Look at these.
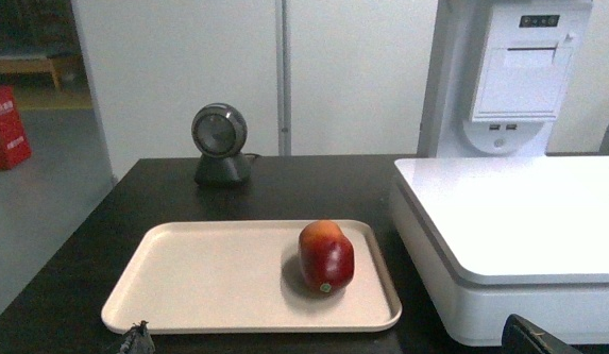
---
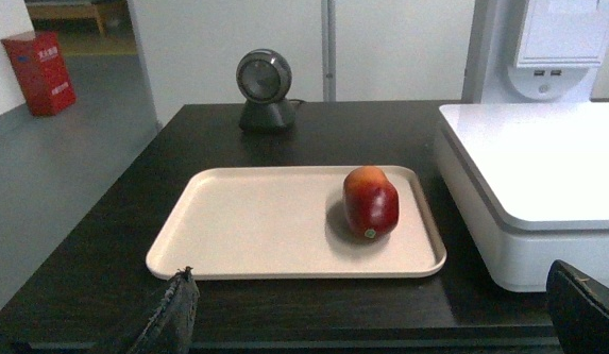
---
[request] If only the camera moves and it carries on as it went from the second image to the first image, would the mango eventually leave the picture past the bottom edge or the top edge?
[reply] the bottom edge
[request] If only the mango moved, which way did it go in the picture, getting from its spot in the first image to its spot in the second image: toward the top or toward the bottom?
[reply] toward the top
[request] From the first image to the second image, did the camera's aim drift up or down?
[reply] down
